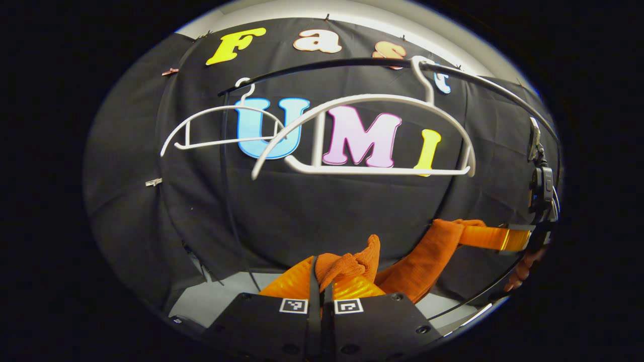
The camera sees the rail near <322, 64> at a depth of 19.2 cm.
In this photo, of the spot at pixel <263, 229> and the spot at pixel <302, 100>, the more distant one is the spot at pixel <263, 229>.
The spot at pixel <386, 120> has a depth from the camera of 65.0 cm.
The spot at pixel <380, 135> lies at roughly 67.5 cm from the camera.
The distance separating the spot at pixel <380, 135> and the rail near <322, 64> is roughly 55.3 cm.
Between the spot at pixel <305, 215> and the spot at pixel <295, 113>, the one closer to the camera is the spot at pixel <295, 113>.
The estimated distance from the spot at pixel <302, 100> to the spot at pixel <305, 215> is 62.2 cm.
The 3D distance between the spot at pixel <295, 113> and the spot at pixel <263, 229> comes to 68.1 cm.
